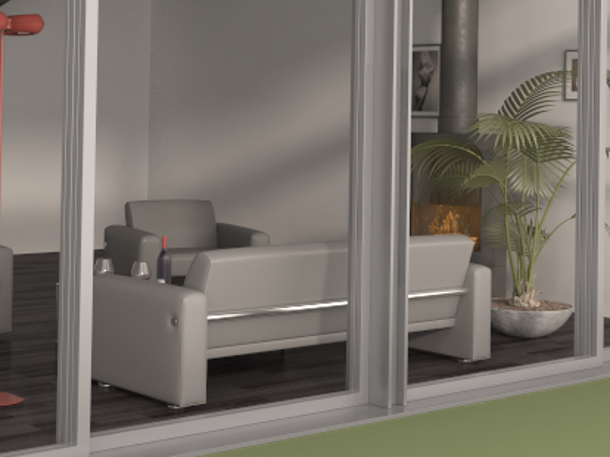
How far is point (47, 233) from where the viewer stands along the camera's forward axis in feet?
41.1

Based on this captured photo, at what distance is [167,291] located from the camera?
6.00 meters

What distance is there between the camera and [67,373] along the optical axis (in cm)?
507

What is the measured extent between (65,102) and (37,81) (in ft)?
24.7

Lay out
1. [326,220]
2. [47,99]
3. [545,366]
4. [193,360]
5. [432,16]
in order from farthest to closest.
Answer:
[47,99] > [326,220] > [432,16] > [545,366] > [193,360]

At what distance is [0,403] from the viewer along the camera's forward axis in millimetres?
6031

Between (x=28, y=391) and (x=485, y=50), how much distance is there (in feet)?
15.9

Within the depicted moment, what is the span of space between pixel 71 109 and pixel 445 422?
219cm

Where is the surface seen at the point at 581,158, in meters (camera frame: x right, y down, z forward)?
(1.50, -0.38, 7.14)

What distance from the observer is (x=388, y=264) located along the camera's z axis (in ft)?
19.7

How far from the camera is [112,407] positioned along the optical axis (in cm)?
604

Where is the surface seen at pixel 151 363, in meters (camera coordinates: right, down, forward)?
(-0.71, 0.61, 6.08)

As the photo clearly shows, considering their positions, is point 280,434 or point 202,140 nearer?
point 280,434

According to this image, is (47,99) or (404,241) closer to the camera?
(404,241)

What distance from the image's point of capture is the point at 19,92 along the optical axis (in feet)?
40.0

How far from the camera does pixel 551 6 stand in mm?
9286

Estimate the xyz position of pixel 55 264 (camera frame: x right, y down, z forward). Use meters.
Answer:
(-2.20, 0.31, 11.55)

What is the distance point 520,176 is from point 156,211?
2.66 meters

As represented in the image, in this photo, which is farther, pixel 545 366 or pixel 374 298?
pixel 545 366

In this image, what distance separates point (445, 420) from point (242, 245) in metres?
3.46

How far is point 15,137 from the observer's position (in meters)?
12.2

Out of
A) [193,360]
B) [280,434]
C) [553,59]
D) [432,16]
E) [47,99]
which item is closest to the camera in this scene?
[280,434]

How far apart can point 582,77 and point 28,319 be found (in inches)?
152
